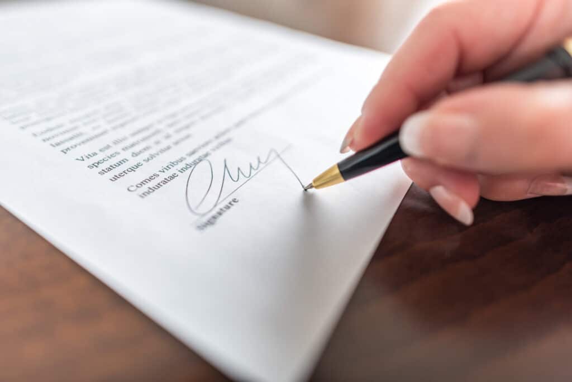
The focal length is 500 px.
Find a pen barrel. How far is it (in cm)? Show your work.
Location: (372, 158)
Edge pixels: (339, 172), (399, 145)
Span in the image = √((399 - 339)² + (172 - 145)²) = 66 px
Real span ≈ 2.4 cm
Depth = focal length · real span / span in the image = 500 · 2.4 / 66 = 18.2 cm
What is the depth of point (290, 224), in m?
0.178
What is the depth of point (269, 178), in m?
0.198
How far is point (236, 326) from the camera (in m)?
0.146
